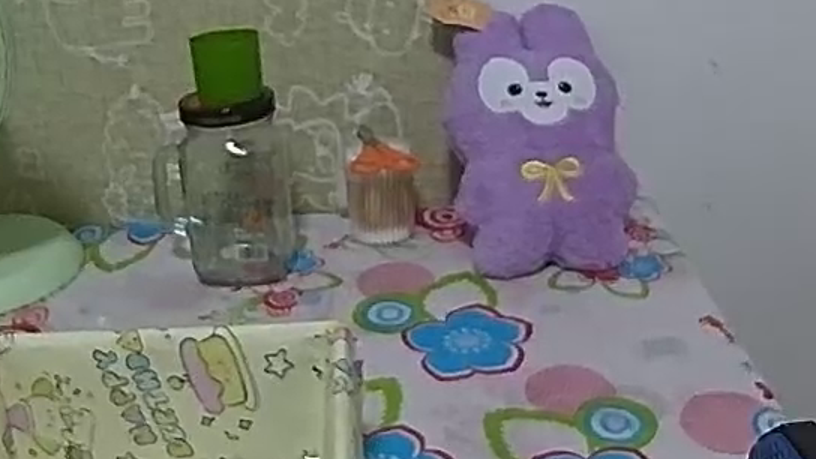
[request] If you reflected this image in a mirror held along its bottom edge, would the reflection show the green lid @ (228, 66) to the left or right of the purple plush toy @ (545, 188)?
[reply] left
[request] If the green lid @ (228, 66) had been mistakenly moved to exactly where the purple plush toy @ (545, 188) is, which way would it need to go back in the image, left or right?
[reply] left
